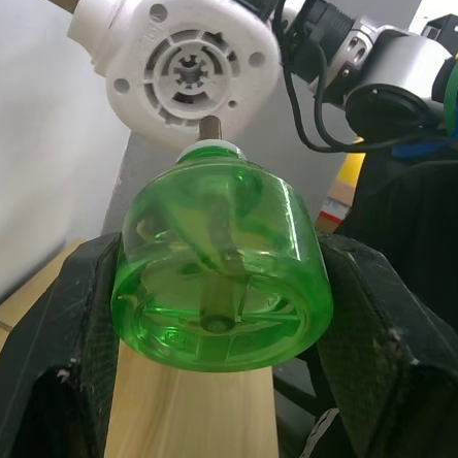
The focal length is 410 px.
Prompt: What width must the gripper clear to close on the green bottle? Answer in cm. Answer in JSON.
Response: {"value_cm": 3.8}

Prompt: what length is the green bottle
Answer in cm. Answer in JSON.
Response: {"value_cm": 5.5}

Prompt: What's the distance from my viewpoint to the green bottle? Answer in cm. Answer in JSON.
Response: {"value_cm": 7.1}

